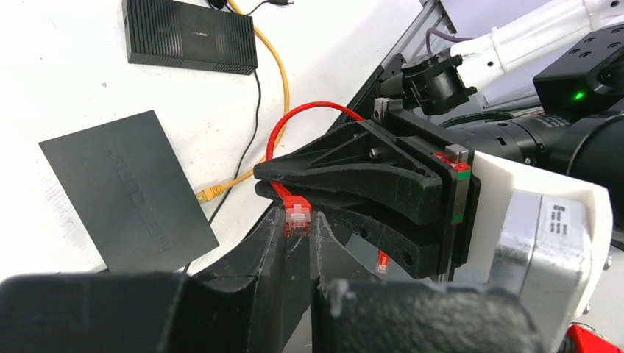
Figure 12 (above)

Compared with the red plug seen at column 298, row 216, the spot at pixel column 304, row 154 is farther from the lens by 3.1 in.
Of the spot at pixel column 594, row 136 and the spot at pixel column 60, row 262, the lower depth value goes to the spot at pixel column 594, row 136.
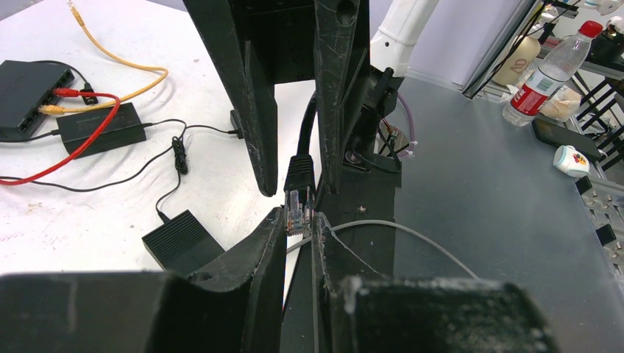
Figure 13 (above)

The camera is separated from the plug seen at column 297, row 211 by 5.2 in.
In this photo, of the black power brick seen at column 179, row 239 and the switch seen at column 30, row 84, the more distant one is the switch.
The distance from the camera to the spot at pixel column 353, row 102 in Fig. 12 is 20.3 in.
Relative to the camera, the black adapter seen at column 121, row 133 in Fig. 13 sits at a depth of 18.7 in.
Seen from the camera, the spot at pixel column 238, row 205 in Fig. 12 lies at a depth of 15.4 in.
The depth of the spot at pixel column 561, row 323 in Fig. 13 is 17.5 in.
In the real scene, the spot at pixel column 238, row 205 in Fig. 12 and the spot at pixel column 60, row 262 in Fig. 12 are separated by 7.0 in, point to point.
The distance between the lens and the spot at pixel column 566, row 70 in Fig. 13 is 24.5 in.
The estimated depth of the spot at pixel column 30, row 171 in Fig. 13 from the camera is 17.2 in.
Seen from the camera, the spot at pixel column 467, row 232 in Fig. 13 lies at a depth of 20.3 in.
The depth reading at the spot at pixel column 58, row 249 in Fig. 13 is 15.1 in.
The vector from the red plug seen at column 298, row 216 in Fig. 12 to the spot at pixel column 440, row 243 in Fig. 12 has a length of 2.8 in.
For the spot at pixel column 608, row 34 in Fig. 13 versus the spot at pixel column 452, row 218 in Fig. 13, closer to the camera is the spot at pixel column 452, row 218 in Fig. 13.
